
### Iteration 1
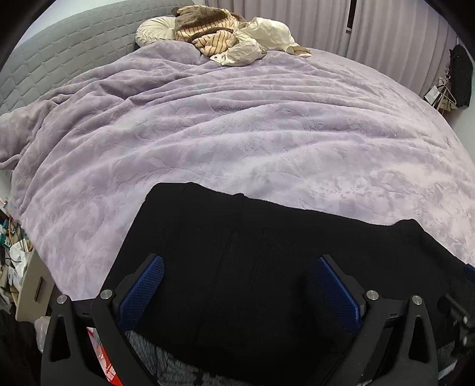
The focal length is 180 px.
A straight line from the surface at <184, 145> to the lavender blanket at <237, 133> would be 8 cm long.
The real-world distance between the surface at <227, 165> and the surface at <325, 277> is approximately 17 cm.
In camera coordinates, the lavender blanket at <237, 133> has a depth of 25 cm.

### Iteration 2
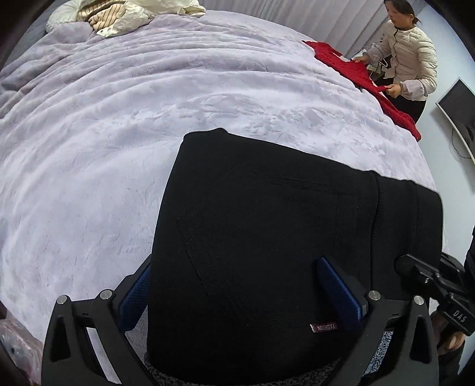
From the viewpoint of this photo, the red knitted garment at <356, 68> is 69 cm away.
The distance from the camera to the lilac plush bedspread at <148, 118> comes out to 18 cm.

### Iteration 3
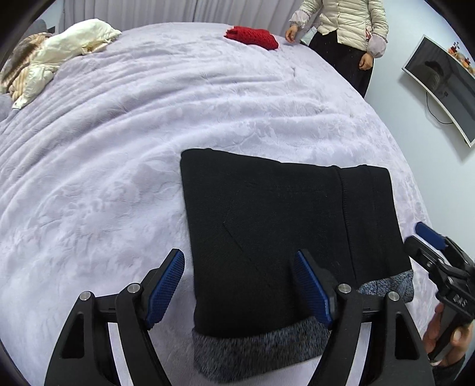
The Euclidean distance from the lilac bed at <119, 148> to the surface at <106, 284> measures 19 cm.
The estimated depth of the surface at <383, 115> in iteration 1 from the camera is 31 cm.
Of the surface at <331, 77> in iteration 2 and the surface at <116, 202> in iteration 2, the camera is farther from the surface at <331, 77> in iteration 2.
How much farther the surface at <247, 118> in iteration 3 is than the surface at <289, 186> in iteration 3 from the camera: 8 cm.
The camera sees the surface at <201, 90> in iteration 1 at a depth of 34 cm.
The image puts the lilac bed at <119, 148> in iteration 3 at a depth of 23 cm.
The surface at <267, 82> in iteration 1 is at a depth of 38 cm.
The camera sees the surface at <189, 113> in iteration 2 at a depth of 20 cm.
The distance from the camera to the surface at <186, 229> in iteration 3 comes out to 20 cm.
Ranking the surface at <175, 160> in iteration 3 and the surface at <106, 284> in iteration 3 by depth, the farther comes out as the surface at <175, 160> in iteration 3.
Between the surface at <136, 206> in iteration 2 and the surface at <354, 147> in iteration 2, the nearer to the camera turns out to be the surface at <136, 206> in iteration 2.
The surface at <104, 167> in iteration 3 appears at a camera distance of 21 cm.
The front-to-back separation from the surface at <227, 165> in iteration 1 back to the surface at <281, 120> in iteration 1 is 5 cm.
